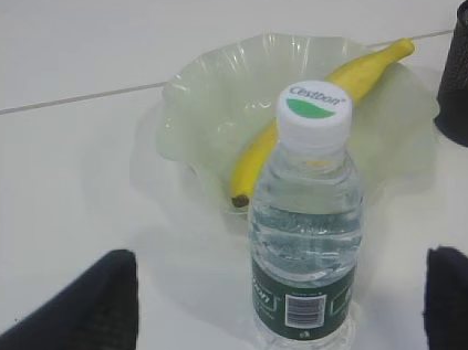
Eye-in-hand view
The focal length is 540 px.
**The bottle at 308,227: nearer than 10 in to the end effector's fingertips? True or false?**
true

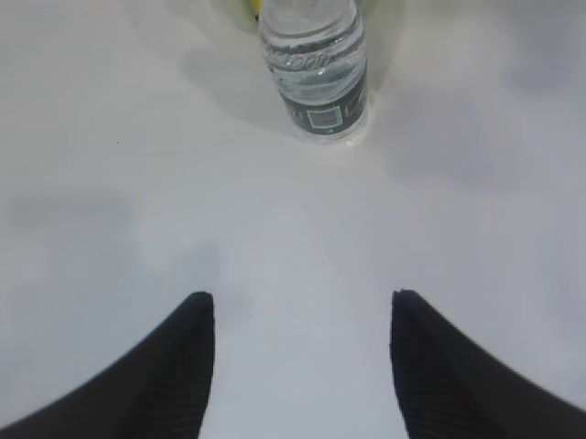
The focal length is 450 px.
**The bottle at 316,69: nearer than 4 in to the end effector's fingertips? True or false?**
false

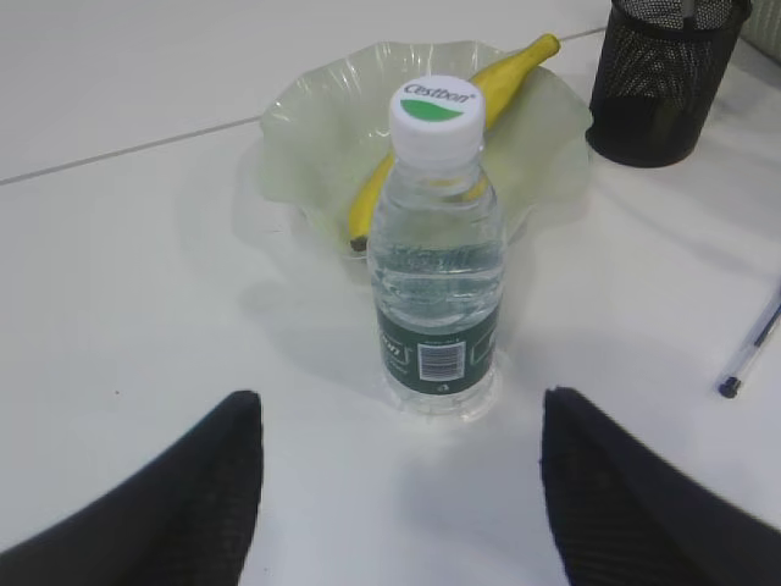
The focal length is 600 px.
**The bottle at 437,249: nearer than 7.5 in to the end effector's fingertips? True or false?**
true

